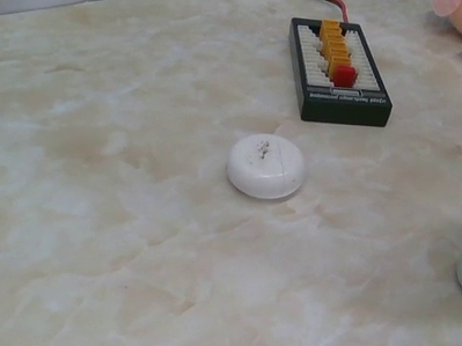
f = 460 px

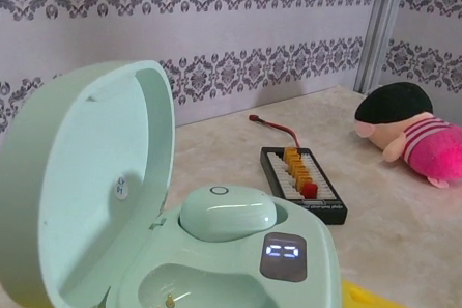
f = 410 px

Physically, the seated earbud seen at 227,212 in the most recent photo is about 2 cm in length.
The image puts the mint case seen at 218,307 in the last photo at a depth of 7 cm.
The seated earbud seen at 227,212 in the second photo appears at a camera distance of 9 cm.
